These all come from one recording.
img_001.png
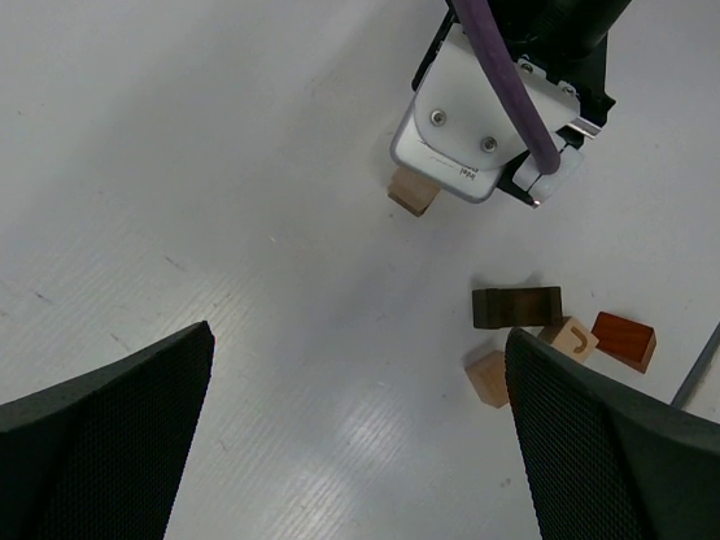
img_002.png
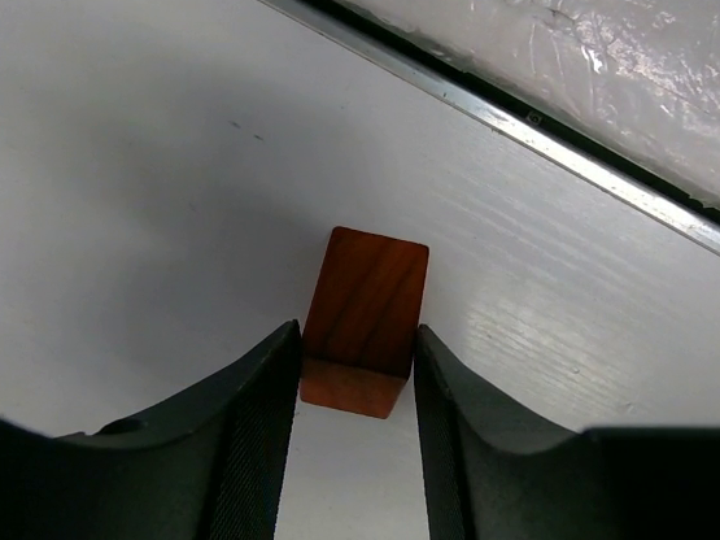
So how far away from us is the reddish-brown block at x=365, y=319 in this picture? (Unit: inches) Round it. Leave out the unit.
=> 6
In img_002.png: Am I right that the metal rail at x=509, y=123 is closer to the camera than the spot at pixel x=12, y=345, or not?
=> Yes
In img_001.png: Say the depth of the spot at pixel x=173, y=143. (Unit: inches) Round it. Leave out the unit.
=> 15
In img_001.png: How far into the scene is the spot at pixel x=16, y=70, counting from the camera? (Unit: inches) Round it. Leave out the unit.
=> 14
